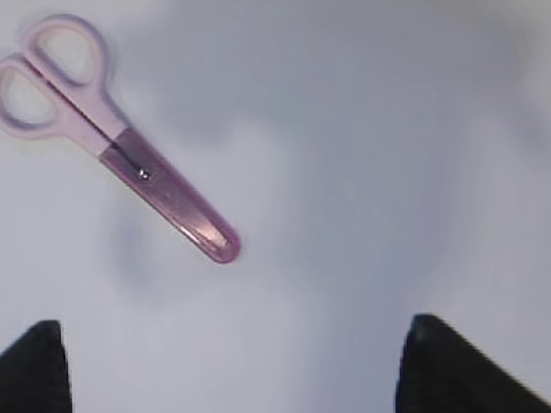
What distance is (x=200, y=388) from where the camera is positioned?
29.3 cm

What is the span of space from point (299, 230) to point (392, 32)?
89mm

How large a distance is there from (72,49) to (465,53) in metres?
0.16

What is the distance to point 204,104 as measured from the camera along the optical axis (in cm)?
27.8

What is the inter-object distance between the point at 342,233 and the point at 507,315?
0.08 metres

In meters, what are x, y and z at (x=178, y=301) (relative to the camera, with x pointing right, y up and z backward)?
(-0.041, -0.040, -0.287)

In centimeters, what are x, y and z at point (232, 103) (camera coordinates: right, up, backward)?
(-1.8, 4.3, -27.8)

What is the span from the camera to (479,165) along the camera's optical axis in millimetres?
288

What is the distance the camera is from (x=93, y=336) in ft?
0.94

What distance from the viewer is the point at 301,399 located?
0.30m

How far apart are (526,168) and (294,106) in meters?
0.10

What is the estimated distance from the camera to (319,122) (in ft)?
0.92

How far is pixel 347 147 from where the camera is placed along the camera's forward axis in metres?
0.28

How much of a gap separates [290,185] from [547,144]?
107 mm

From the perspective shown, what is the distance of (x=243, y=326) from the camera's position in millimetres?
290

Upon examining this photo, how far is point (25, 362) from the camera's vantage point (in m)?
0.10

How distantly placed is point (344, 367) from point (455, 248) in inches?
2.72

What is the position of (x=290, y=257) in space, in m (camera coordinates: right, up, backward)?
(0.006, -0.021, -0.288)
